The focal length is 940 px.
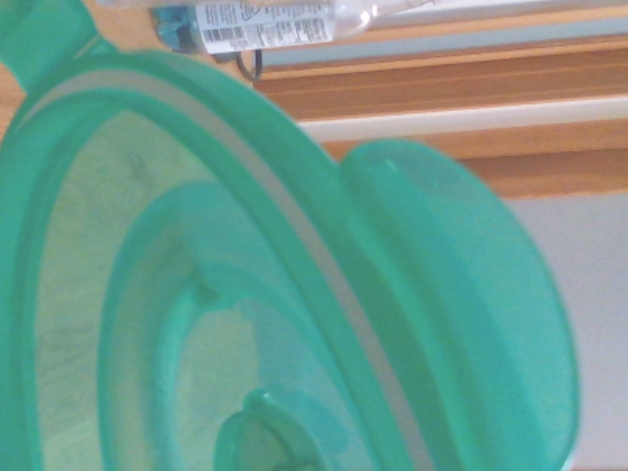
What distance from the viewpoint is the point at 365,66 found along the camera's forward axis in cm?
218.0

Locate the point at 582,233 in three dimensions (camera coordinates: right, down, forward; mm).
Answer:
(654, -8, 2381)

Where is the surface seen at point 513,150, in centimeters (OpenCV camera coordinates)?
(47.9, -20.6, 231.2)

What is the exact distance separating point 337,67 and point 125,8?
163.4cm

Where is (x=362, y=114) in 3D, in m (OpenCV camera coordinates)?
(0.113, -0.284, 2.215)

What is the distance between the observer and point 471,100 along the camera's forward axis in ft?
7.124

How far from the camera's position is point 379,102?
221.5cm

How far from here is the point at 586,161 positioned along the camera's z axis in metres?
2.314

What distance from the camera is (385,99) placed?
221.2cm

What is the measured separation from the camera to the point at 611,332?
2434 mm

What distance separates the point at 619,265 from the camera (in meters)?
2.387

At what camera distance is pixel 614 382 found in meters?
2.464

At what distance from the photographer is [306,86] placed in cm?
223.9
